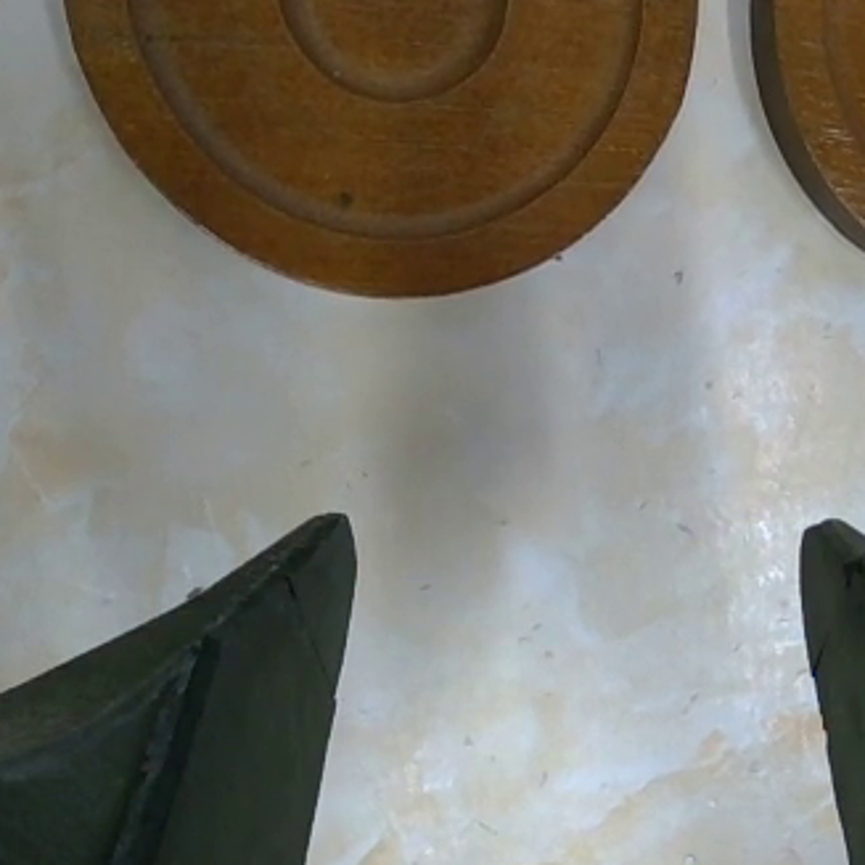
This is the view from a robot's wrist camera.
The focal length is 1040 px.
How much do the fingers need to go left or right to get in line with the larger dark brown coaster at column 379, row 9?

It comes to 1.4 inches to the left.

